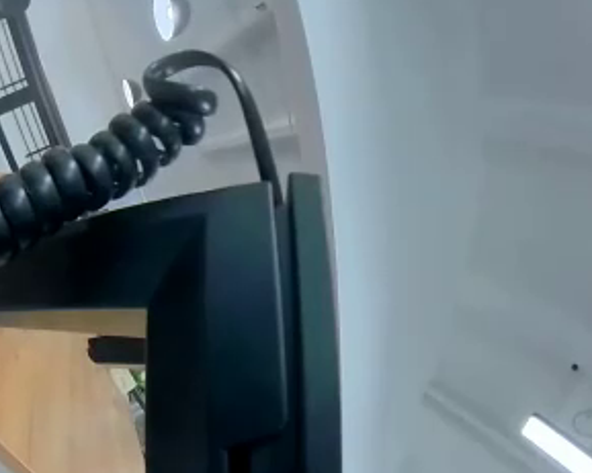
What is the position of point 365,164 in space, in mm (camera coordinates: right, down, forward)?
(426, -445, 1999)

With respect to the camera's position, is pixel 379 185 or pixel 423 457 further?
pixel 423 457

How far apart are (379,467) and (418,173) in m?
3.626

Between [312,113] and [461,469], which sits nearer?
[312,113]

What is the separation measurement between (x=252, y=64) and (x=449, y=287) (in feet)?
12.872

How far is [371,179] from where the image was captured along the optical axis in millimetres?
2062

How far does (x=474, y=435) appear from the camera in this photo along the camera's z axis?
2.798m

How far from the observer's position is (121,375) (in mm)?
1006

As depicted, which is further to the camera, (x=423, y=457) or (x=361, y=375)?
(x=423, y=457)

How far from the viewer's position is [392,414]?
3.051m

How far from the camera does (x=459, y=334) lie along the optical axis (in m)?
3.004

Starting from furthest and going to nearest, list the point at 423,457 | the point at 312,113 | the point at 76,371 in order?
the point at 423,457
the point at 312,113
the point at 76,371

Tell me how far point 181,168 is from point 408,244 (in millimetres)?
5398

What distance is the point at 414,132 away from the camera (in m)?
2.234

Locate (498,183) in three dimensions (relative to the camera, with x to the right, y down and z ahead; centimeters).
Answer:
(166.5, -51.6, 252.1)

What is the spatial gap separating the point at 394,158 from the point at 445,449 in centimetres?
339.3

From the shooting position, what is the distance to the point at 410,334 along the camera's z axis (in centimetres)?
278.8

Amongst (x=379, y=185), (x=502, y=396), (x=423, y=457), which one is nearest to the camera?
(x=379, y=185)

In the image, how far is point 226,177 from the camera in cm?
626.0

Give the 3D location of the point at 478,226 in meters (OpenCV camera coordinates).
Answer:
(1.609, -0.161, 2.724)

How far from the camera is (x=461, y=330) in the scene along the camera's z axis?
2974 mm

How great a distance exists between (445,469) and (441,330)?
6.365ft

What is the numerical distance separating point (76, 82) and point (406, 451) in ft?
27.459
